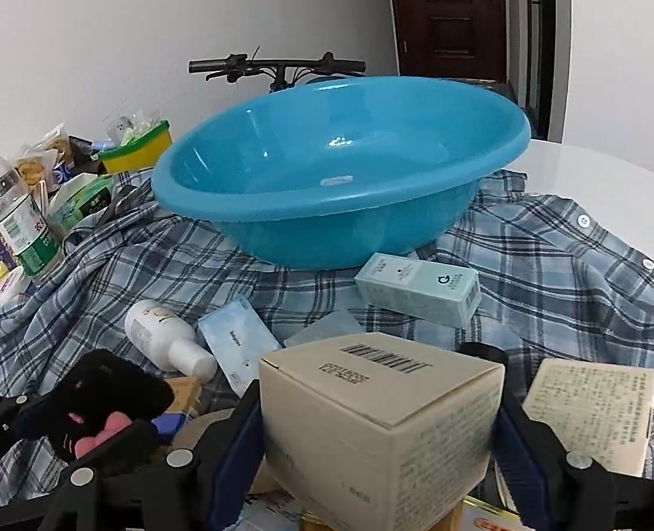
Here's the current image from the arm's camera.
[request] I need to know which of the beige cardboard box at <377, 440> and point <258, 431> is farther from the camera.
Options: point <258, 431> | the beige cardboard box at <377, 440>
[reply] point <258, 431>
[request] Range to point <592, 112>?
Options: 283 millimeters | 560 millimeters | 1111 millimeters
[reply] 1111 millimeters
[request] Okay, how far behind point <630, 408> does point <621, 51> sit?
Options: 1429 millimeters | 791 millimeters
[reply] 791 millimeters
[request] By what amount is point <357, 18> deeper than point <110, 101>?
Options: 722 millimeters | 1076 millimeters | 1605 millimeters
[reply] 1605 millimeters
[request] Distance, point <357, 18> to the beige cardboard box at <377, 440>?
Options: 3057 millimeters | 639 millimeters | 1397 millimeters | 6687 millimeters
[reply] 3057 millimeters
[request] what depth is point <251, 281> at
Options: 663 millimeters | 305 millimeters
[reply] 305 millimeters
[request] What's the 3D distance point <621, 51> to point <592, 112>?
Options: 315 millimeters | 146 millimeters
[reply] 315 millimeters
